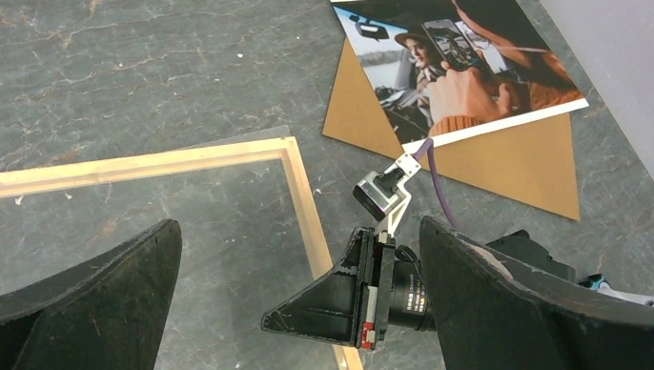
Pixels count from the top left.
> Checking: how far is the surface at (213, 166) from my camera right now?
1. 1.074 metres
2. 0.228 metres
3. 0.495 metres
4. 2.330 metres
3
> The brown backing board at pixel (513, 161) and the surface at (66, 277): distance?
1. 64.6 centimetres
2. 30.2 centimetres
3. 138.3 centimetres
1
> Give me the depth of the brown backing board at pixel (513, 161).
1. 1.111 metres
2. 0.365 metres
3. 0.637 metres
3
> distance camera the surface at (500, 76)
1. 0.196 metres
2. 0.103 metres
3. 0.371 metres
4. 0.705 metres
4
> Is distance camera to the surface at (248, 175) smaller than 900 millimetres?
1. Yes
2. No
1
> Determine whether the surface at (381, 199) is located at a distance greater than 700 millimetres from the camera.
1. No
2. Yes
1
